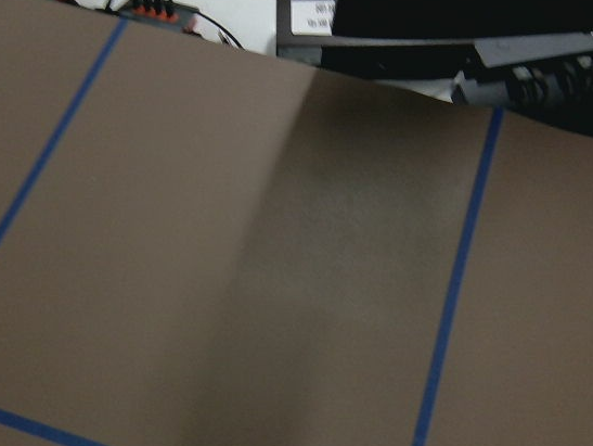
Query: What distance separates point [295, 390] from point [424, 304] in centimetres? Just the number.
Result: 13.1
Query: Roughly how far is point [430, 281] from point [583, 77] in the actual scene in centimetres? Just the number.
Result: 27.1
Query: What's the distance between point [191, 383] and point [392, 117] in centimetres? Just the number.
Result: 30.6
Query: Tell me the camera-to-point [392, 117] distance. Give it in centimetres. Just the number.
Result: 49.0
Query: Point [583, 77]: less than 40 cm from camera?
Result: no
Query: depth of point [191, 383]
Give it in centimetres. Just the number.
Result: 40.2
